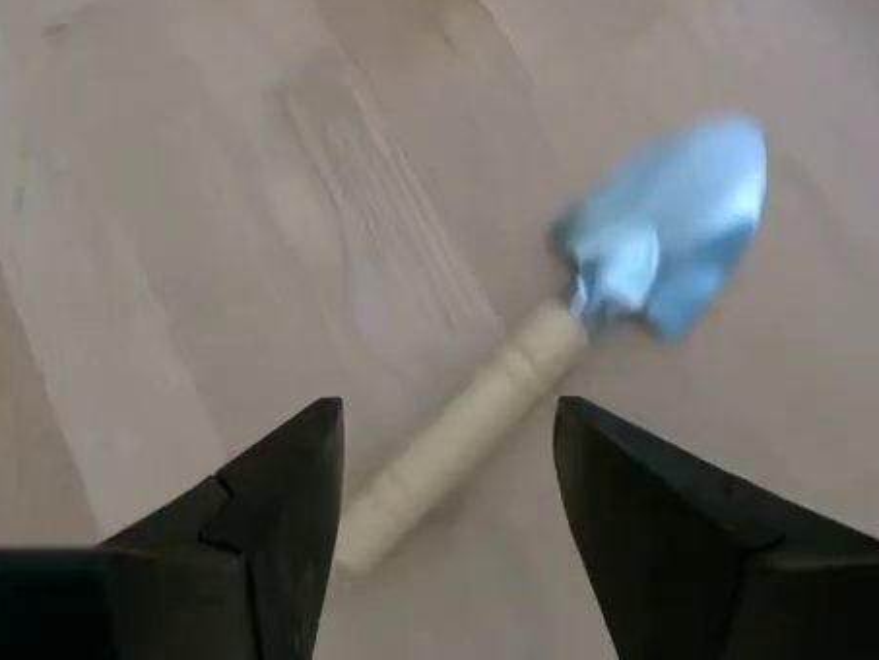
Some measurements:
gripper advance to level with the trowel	8.4 cm
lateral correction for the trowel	Right 6.7 cm
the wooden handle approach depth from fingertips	6.1 cm
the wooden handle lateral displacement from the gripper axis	Right 0.8 cm
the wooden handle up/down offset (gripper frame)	Down 4.4 cm
